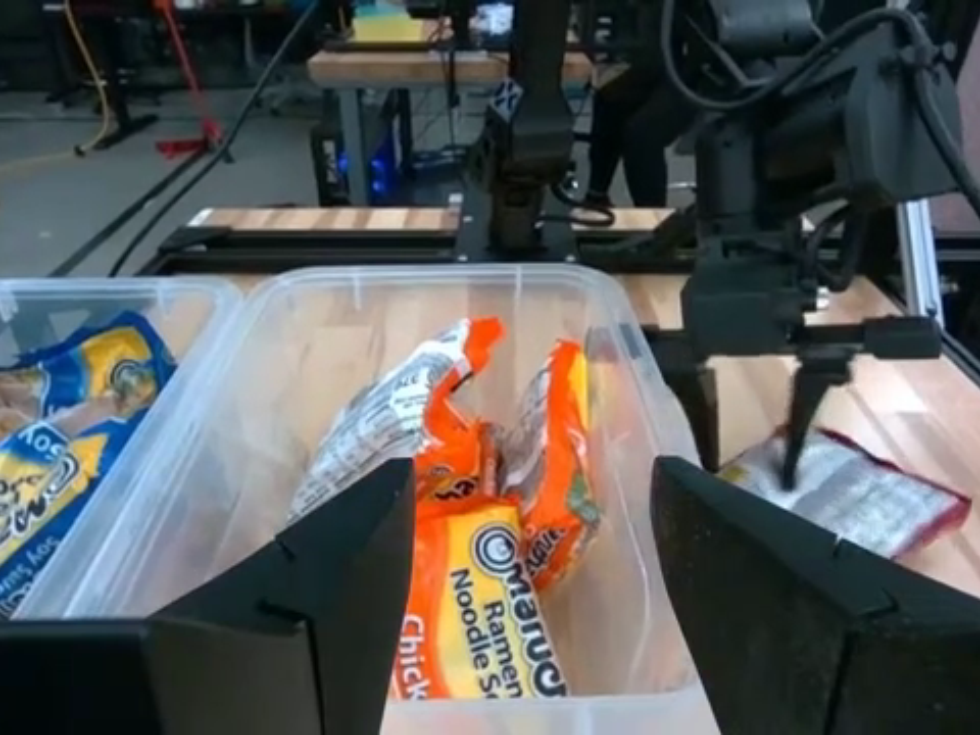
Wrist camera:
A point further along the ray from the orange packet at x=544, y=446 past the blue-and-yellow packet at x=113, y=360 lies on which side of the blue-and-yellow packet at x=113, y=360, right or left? Left.
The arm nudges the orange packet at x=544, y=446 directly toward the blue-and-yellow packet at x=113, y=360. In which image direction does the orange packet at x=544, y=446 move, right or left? Left.
